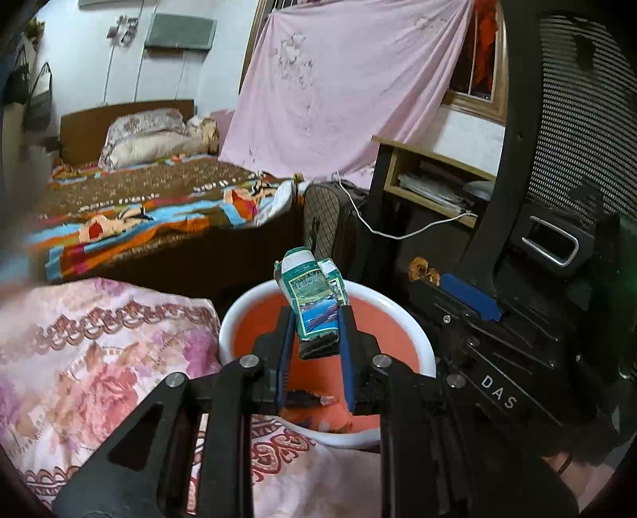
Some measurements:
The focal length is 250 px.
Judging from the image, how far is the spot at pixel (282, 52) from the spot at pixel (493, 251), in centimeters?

roughly 165.6 centimeters

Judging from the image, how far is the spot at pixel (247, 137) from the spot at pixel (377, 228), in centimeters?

roughly 122.0 centimeters

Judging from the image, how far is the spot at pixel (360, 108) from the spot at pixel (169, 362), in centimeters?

roughly 117.0 centimeters

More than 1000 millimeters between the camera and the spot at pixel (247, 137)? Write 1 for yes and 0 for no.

1

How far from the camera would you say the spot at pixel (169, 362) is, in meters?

roughly 0.172 meters

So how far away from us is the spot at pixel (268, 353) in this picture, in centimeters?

roughly 8.4 centimeters

